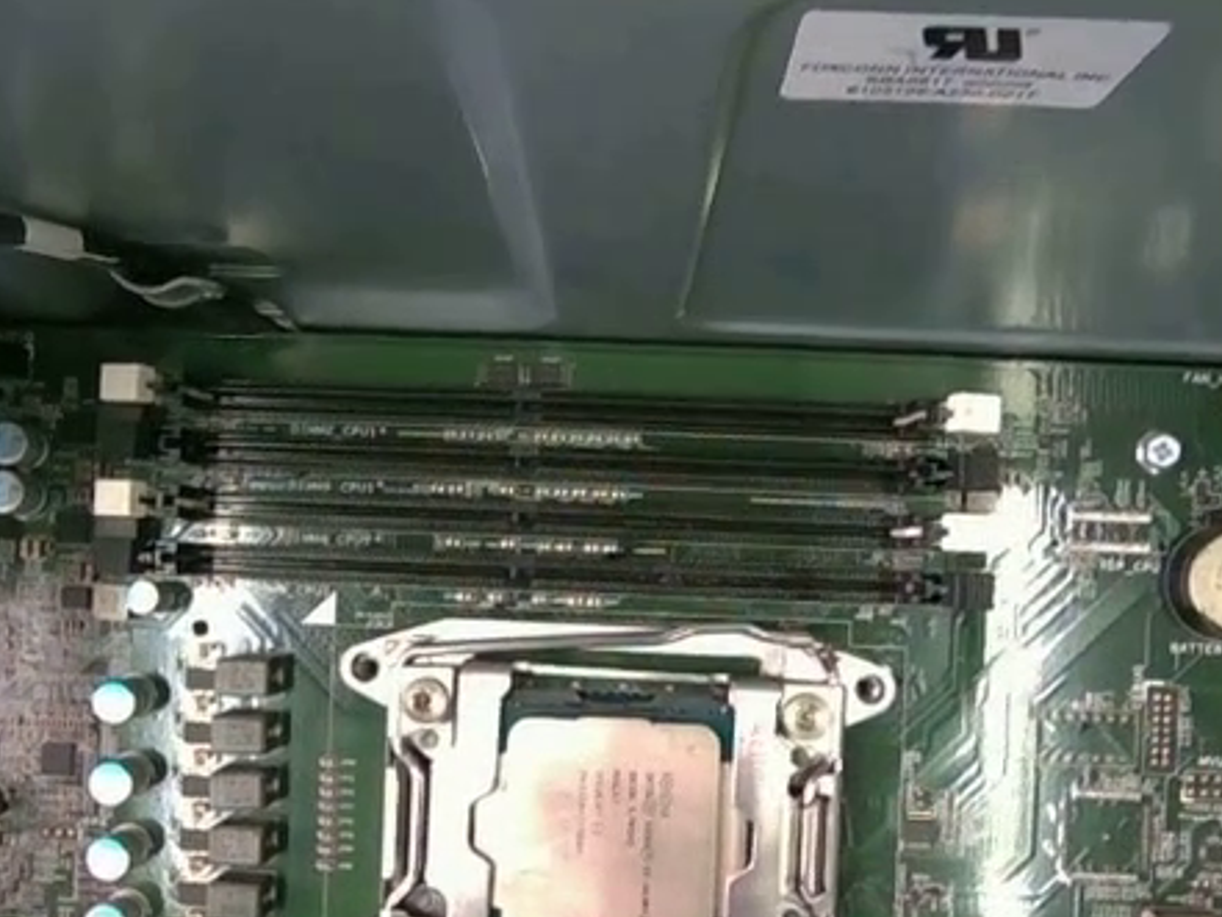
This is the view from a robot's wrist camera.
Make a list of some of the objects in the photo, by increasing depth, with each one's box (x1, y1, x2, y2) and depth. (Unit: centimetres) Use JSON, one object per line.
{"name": "blue-topped cylindrical capacitor", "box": [86, 751, 166, 806], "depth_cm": 20.1}
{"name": "silver screw", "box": [779, 693, 831, 742], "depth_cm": 20.1}
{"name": "blue-topped cylindrical capacitor", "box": [83, 823, 161, 884], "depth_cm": 20.1}
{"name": "blue-topped cylindrical capacitor", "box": [91, 676, 169, 726], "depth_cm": 20.1}
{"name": "silver screw", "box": [402, 679, 452, 723], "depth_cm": 20.3}
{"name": "black RAM slot", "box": [177, 546, 992, 609], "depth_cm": 20.3}
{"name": "black RAM slot", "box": [186, 382, 945, 438], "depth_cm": 20.5}
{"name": "silver screw", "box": [1136, 432, 1183, 474], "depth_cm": 20.5}

